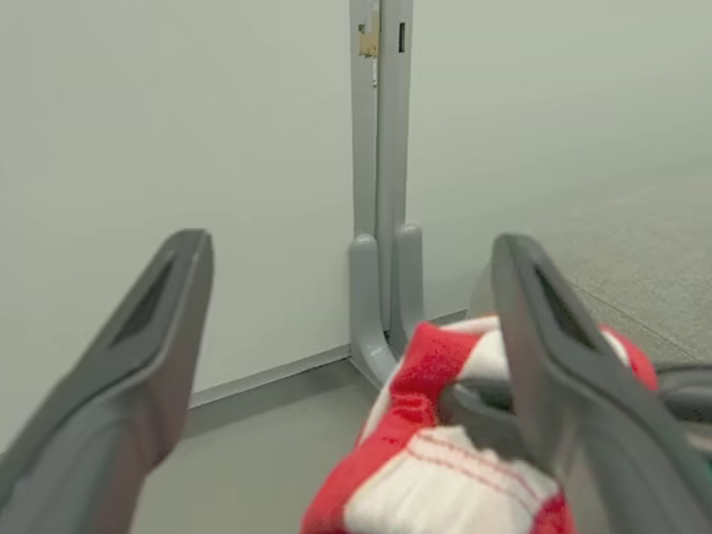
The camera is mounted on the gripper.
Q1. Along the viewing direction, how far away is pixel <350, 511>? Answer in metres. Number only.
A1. 0.10

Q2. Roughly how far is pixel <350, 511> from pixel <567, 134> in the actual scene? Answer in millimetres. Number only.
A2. 997

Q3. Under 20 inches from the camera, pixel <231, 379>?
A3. no

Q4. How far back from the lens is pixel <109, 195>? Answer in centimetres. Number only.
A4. 73

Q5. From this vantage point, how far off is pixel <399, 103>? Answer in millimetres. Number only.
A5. 862

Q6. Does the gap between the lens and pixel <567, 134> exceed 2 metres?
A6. no

